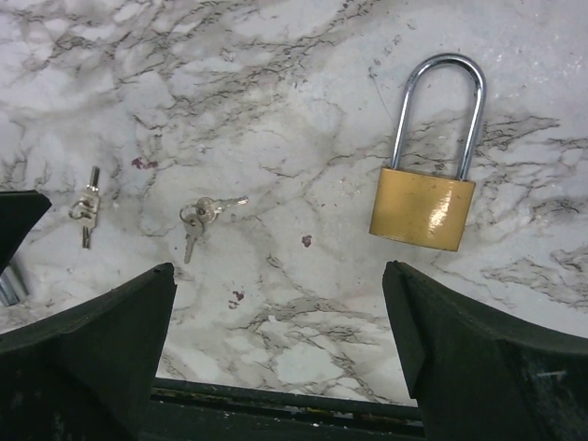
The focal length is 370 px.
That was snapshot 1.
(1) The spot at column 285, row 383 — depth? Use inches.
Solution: 12.4
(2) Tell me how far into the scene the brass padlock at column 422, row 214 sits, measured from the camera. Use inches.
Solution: 9.0
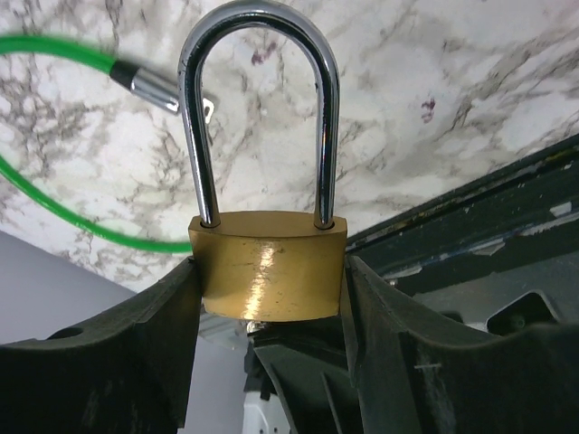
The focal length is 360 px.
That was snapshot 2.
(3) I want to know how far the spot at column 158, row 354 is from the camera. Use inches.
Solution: 3.6
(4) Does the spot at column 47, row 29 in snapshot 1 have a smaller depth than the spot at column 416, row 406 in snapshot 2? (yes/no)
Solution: no
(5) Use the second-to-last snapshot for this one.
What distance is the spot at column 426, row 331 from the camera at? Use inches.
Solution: 4.1
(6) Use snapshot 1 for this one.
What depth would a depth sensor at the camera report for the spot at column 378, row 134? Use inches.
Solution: 9.4
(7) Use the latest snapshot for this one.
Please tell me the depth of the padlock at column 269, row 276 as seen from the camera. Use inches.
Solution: 5.1
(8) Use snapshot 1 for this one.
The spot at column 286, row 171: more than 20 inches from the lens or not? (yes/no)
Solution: no
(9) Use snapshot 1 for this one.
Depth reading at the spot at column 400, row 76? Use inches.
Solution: 8.8
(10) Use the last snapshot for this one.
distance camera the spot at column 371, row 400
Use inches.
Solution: 4.4
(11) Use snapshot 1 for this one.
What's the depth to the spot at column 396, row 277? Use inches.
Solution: 5.2
